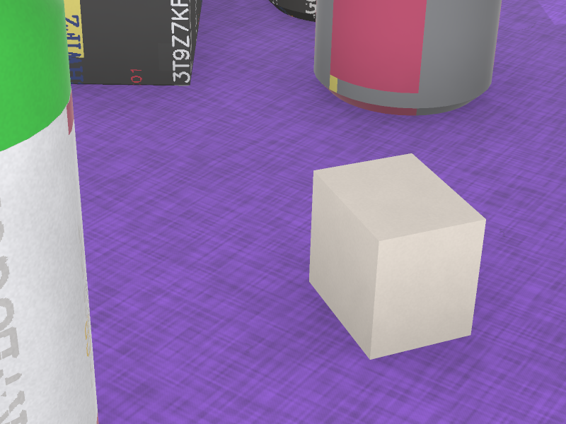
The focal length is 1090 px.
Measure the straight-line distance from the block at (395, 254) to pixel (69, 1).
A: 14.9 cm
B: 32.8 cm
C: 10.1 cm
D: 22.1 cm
D
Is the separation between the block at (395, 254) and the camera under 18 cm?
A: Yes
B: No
B
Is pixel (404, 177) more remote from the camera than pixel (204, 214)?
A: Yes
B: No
B
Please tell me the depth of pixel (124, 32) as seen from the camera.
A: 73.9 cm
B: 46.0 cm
B
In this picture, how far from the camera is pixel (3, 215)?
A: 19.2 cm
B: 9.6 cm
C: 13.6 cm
A
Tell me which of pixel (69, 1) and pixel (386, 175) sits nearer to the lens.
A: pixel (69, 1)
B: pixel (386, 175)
B
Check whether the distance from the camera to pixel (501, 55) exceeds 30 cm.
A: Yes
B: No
A
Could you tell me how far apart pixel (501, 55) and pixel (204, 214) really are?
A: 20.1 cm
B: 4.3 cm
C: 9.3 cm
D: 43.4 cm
A
